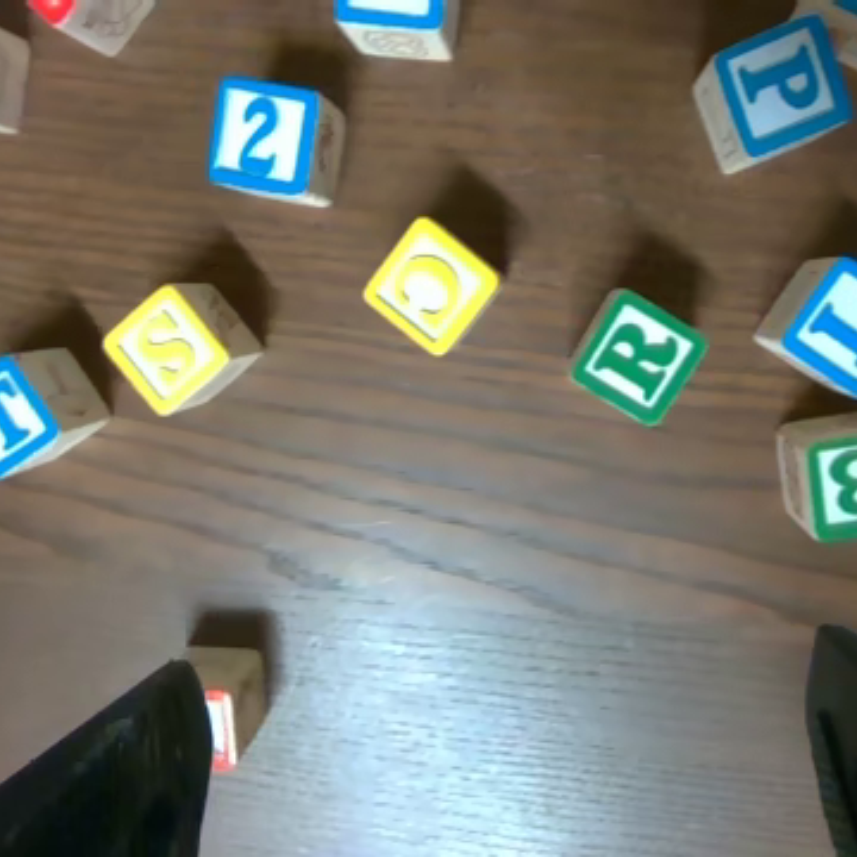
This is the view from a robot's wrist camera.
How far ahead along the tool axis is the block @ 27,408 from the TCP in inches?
5.8 inches more.
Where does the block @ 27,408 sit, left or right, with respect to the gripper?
Left, I think.
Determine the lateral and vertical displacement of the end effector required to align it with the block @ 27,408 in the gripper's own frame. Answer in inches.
It's 5.6 inches left and 0.9 inches down.
